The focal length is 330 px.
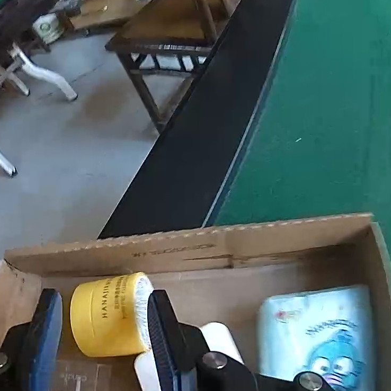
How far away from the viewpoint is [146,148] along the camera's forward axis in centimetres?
137.7

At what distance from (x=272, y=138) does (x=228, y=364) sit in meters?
0.183

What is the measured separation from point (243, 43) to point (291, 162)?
0.500 feet

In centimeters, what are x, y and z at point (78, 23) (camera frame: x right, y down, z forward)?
(-81.1, -134.6, 215.8)

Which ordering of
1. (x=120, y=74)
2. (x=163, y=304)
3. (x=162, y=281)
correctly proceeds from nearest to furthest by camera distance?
1. (x=163, y=304)
2. (x=162, y=281)
3. (x=120, y=74)

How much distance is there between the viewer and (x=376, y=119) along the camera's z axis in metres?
0.217

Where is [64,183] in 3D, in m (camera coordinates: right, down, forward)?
(-0.593, -0.058, 1.405)

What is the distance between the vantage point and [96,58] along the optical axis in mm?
1975

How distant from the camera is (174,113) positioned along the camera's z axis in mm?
272

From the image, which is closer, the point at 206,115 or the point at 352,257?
the point at 352,257

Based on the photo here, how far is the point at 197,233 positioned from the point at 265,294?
0.162 ft

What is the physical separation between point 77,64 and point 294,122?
2145 mm

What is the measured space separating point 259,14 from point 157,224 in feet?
0.883

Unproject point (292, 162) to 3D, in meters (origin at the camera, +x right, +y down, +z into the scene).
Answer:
(0.068, -0.023, 0.217)

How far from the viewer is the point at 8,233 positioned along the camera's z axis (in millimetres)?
1332

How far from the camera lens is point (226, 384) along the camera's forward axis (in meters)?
0.070

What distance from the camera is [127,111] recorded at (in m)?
1.546

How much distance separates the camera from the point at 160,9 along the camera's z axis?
102.1 centimetres

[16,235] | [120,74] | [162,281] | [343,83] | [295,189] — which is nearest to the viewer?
[162,281]

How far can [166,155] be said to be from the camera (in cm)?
24.8

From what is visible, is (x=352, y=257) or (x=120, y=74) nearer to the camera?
(x=352, y=257)

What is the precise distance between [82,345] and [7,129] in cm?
211.7

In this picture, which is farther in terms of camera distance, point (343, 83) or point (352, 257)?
point (343, 83)
